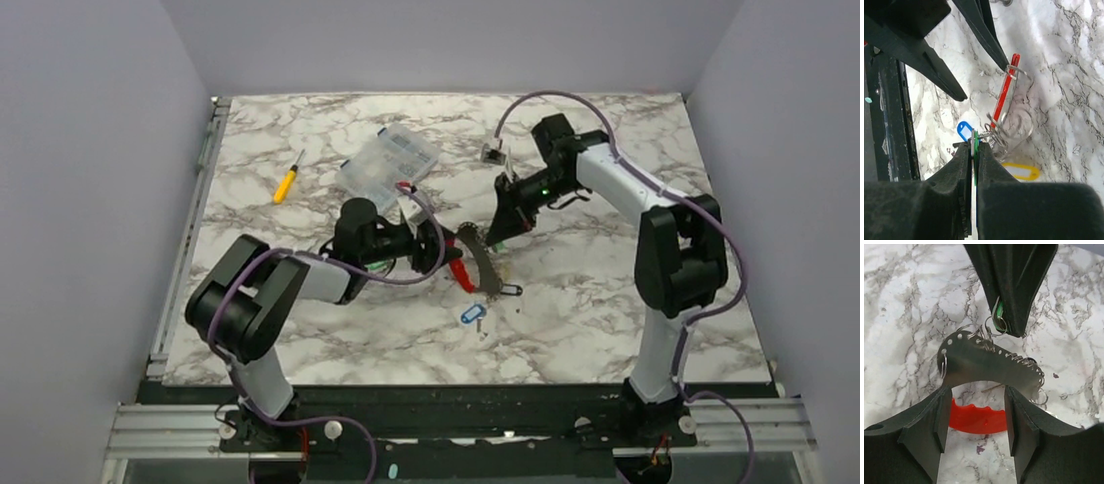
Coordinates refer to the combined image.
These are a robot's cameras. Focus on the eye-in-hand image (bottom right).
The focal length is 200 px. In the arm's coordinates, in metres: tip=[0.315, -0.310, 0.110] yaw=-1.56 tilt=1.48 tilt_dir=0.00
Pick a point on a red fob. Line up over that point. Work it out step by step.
Red fob: pixel (977, 420)
Spot straight below the gripper: (972, 412)
Gap right in the picture ≈ 0.007 m
Gap up in the picture ≈ -0.003 m
Picture right, in the arm's axes = (cos(yaw), sin(yaw)) = (cos(-1.56), sin(-1.56)) = (0.011, -1.000)
Picture up, in the arm's axes = (-sin(yaw), cos(yaw)) = (1.000, 0.011)
Move = gap right × picture right + gap up × picture up = 0.007 × (0.011, -1.000) + (-0.003) × (1.000, 0.011) = (-0.003, -0.007) m
Target = tip + move = (0.315, -0.310) + (-0.003, -0.007) = (0.312, -0.317) m
Distance to move = √((-0.003)² + (-0.007)²) = 0.008 m
Lined up before the move (within 0.02 m)? 0.008 < 0.02, so yes
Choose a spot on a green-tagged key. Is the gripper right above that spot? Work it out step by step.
Green-tagged key: pixel (998, 312)
Spot straight below the gripper: (972, 412)
Gap right in the picture ≈ 0.010 m
Gap up in the picture ≈ 0.049 m
Picture right, in the arm's axes = (cos(yaw), sin(yaw)) = (cos(-1.56), sin(-1.56)) = (0.011, -1.000)
Picture up, in the arm's axes = (-sin(yaw), cos(yaw)) = (1.000, 0.011)
Move = gap right × picture right + gap up × picture up = 0.010 × (0.011, -1.000) + 0.049 × (1.000, 0.011) = (0.049, -0.009) m
Target = tip + move = (0.315, -0.310) + (0.049, -0.009) = (0.364, -0.319) m
Distance to move = √(0.049² + (-0.009)²) = 0.050 m
Lined up (within 0.02 m)? 0.050 ≥ 0.02, so no
